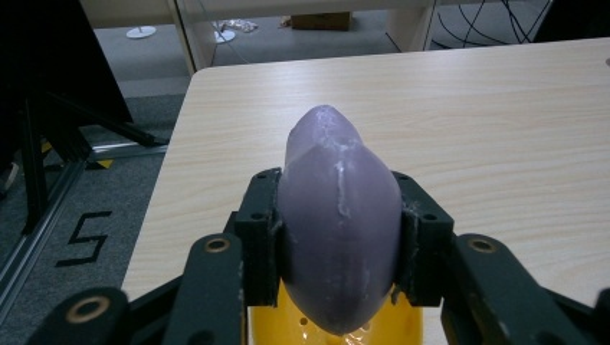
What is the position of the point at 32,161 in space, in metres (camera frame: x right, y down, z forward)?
(-0.896, -0.037, 1.017)

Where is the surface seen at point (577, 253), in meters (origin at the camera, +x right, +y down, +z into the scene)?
(0.187, 0.056, 0.213)

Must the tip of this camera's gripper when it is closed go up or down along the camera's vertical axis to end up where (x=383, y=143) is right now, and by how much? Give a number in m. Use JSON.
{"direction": "up", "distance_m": 0.036}

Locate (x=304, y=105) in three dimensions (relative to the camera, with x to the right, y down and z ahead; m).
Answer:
(-0.001, -0.075, 0.349)

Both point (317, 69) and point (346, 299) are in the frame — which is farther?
point (317, 69)

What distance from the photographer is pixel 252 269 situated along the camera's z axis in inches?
3.02

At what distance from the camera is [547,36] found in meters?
1.270

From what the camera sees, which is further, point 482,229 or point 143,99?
point 143,99

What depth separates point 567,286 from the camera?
0.196m

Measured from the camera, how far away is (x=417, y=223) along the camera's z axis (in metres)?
0.076

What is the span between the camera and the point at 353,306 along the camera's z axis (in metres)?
0.074

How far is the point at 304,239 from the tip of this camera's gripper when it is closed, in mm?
41

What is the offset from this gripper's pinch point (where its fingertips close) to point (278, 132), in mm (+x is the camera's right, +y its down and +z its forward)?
(-36, -48, 201)

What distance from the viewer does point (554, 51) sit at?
439 mm

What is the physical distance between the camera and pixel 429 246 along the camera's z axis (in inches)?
2.97

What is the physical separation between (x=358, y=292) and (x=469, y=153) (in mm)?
261

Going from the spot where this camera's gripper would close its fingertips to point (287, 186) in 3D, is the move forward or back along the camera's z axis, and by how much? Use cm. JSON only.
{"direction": "back", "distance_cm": 3.2}

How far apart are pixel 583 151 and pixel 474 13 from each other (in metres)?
2.273

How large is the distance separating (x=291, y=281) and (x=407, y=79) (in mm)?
362

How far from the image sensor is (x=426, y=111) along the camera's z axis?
33.7 centimetres

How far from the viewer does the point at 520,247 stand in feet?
0.711

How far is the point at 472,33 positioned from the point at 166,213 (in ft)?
7.418

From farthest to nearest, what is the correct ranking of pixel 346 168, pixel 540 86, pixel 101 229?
pixel 101 229 > pixel 540 86 > pixel 346 168

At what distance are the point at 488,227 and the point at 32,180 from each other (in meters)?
1.291

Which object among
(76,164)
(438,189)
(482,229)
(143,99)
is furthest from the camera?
(143,99)

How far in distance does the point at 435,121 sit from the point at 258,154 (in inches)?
7.30

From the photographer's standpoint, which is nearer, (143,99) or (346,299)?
(346,299)
